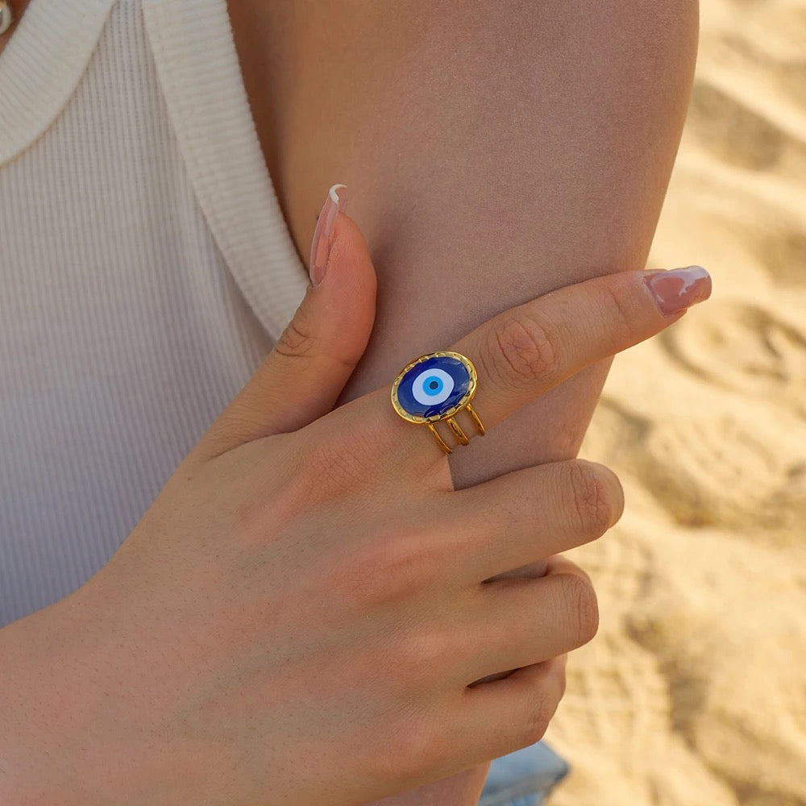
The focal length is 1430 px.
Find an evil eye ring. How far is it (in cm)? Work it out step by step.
Pixel: (438, 393)
Endpoints: (411, 362), (481, 435)
Span in the image = √((481 − 411)² + (435 − 362)²) = 101 px
Actual span ≈ 2.3 cm
Distance = focal length × actual span ÷ span in the image = 1430 × 2.3 ÷ 101 = 32.6 cm
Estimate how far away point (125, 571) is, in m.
0.350
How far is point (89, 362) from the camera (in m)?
0.416
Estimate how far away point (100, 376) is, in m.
0.418
